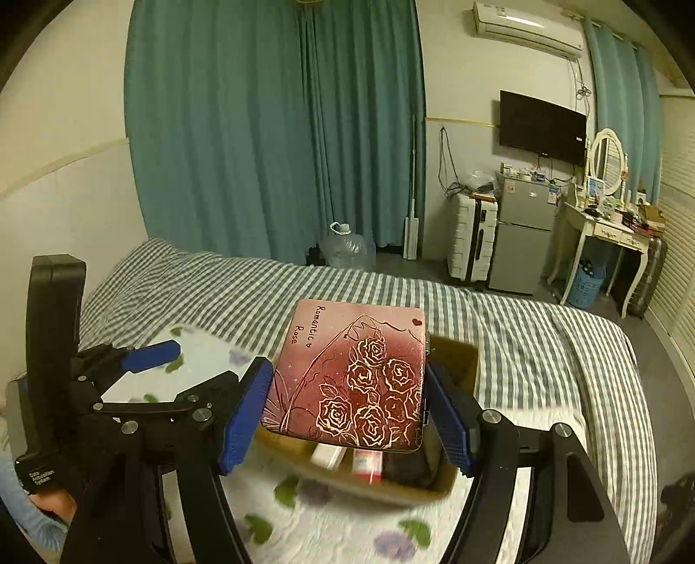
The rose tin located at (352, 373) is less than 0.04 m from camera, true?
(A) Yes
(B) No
B
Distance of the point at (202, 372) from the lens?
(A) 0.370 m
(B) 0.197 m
A
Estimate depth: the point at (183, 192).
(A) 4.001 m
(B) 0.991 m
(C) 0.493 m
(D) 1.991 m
B
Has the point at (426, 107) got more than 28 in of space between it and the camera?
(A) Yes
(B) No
A
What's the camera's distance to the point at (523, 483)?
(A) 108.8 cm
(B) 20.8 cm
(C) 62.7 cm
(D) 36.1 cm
B
